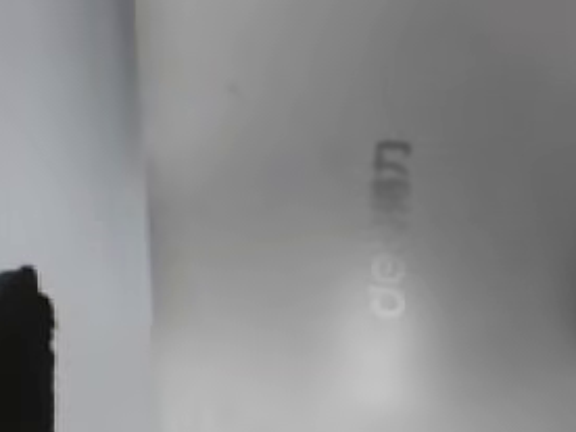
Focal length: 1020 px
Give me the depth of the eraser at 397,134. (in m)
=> 0.126
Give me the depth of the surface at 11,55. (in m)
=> 0.163
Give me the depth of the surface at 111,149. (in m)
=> 0.166
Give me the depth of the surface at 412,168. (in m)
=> 0.127
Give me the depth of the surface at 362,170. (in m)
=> 0.128
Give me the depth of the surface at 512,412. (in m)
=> 0.137
